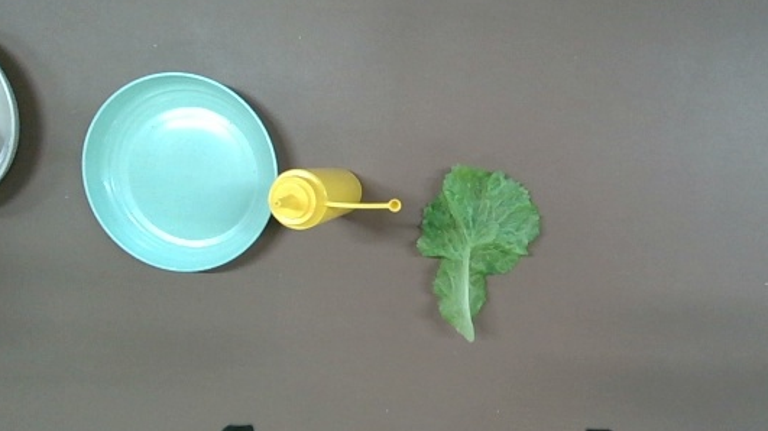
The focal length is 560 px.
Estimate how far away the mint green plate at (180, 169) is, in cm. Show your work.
Actual size ~ 19.8 cm
Edge pixels: (161, 268), (195, 76)
Size in pixels = sqrt((195 - 161)**2 + (268 - 76)**2) = 195 px
Depth = focal length * actual size / size in pixels = 560 * 19.8 / 195 = 56.9 cm
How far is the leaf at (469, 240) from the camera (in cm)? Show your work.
Actual size ~ 14.1 cm
Edge pixels: (435, 294), (510, 179)
Size in pixels = sqrt((510 - 435)**2 + (294 - 179)**2) = 137 px
Depth = focal length * actual size / size in pixels = 560 * 14.1 / 137 = 57.6 cm
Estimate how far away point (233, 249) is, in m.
0.570
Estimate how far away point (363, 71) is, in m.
0.564
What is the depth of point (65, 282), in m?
0.603
